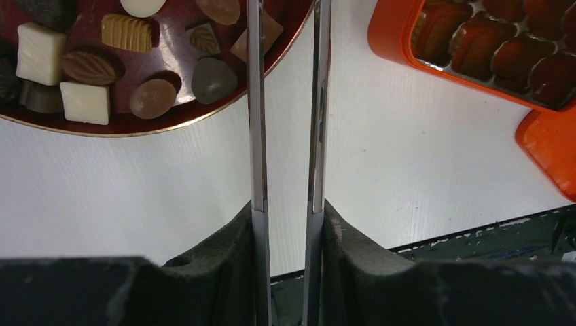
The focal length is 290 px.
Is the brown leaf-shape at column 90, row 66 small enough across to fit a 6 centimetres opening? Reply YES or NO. YES
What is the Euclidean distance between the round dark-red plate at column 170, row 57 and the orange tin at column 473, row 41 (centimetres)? ~22.8 centimetres
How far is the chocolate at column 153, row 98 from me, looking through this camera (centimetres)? ~20.9 centimetres
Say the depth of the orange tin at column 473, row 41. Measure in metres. ~0.222 metres
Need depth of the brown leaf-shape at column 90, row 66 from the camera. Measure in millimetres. ~194 millimetres
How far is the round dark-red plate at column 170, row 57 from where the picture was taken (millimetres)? ~215 millimetres
